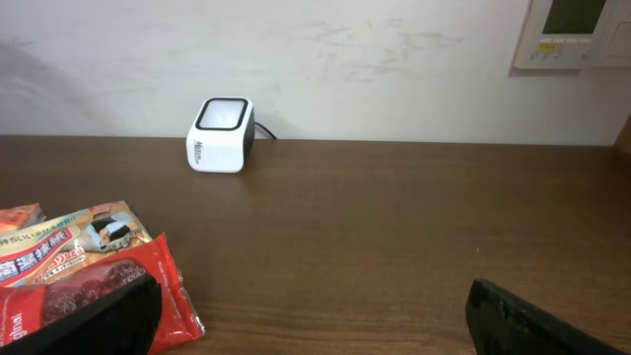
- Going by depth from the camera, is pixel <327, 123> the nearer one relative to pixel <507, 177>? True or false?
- false
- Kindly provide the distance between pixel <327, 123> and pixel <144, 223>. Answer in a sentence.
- My estimate is 368 mm.
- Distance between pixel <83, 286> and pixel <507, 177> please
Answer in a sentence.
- It comes to 563 mm.
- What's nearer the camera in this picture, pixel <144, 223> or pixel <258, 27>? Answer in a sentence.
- Pixel <144, 223> is closer.
